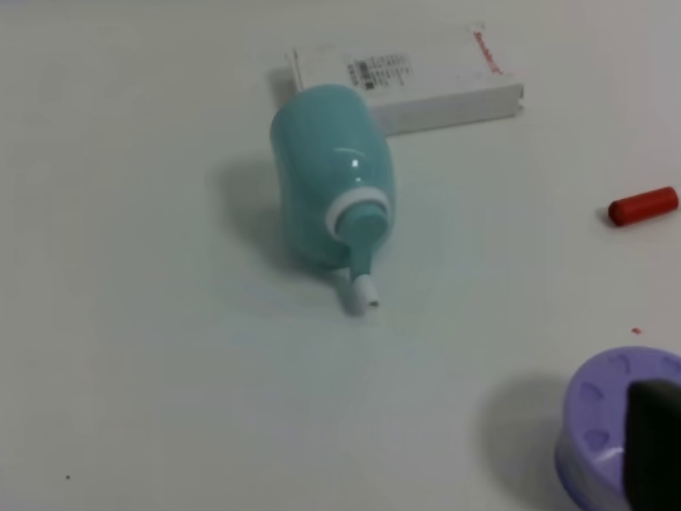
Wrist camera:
How far does the box at pixel (x=426, y=77) lie from the point of view of this shot?
46.1 centimetres from the camera.
does the spot at pixel (x=436, y=278) exceed 60 centimetres in distance from the camera
Nope
Find the depth of the spot at pixel (x=355, y=293).
The camera is 38.4 centimetres from the spot at pixel (x=355, y=293).
Is the distance from the camera to the spot at pixel (x=551, y=224) greater than the distance to the spot at pixel (x=246, y=369)?
Yep
